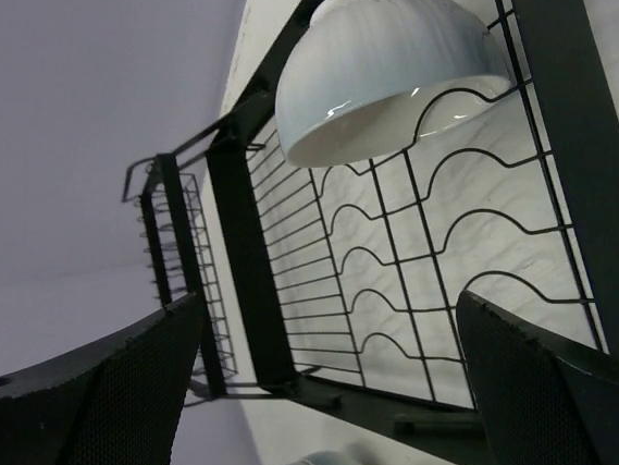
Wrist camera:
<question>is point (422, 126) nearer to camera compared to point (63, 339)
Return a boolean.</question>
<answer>true</answer>
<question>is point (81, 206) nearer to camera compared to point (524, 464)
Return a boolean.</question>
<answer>false</answer>
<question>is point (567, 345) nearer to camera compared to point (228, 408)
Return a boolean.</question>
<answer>true</answer>
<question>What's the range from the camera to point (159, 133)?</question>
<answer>67.1 cm</answer>
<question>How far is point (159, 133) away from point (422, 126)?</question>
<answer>51.1 cm</answer>
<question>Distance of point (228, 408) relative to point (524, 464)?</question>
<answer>84.2 cm</answer>
